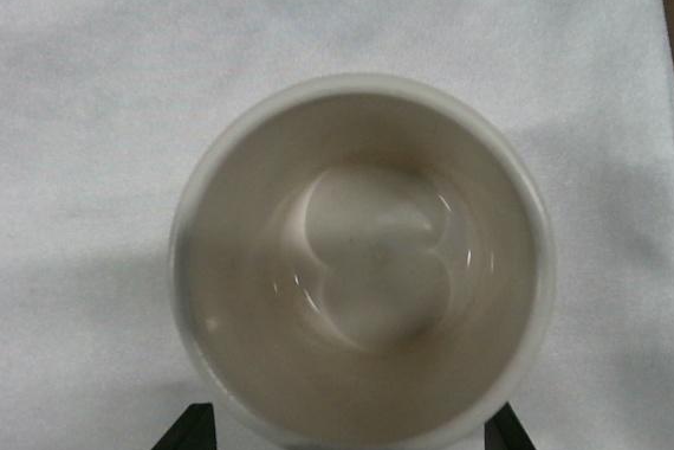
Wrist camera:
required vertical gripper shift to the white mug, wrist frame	up: 2 in
